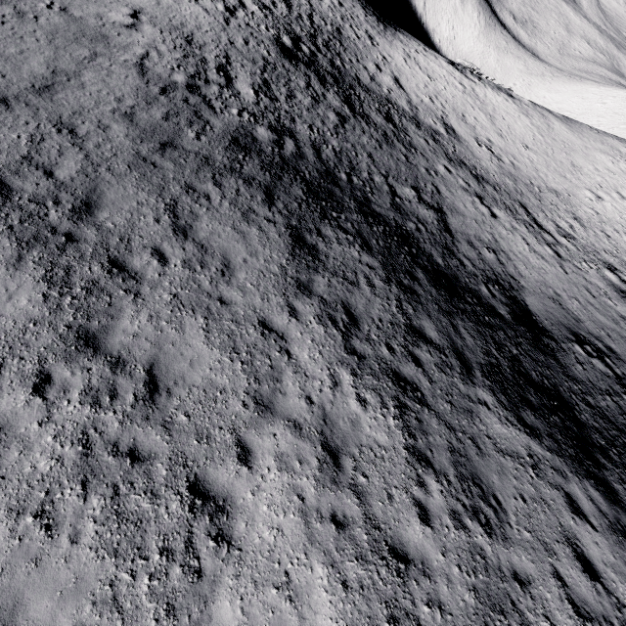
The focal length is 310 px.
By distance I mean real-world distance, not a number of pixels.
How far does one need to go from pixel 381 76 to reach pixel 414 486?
30413mm

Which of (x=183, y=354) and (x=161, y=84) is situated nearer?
(x=183, y=354)

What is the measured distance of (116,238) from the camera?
8508 mm

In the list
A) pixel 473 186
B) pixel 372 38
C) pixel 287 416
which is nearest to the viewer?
pixel 287 416

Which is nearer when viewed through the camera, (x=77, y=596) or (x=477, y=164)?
(x=77, y=596)

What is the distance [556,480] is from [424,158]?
787 inches

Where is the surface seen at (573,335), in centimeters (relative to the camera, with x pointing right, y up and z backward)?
(1174, -99, -1410)

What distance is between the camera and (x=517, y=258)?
58.1 ft

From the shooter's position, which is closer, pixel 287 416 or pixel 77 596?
pixel 77 596

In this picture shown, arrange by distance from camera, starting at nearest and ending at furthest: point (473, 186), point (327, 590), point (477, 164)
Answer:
point (327, 590) → point (473, 186) → point (477, 164)

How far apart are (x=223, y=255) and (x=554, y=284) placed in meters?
17.5

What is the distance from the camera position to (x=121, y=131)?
35.8 feet

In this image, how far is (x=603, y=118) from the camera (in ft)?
239

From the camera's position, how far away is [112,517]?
209 inches

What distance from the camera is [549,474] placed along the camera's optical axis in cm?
851

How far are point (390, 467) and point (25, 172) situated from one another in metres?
12.3

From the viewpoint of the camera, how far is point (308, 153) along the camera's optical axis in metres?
15.3

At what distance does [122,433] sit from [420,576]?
21.1 feet

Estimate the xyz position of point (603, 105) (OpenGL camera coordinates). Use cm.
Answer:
(7013, 5010, -7544)

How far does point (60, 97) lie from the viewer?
10.7m

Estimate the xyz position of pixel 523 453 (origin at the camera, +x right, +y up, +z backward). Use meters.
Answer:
(5.89, -3.92, -8.74)

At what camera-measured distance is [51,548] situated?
16.0 feet

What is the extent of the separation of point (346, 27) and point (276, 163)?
24039mm
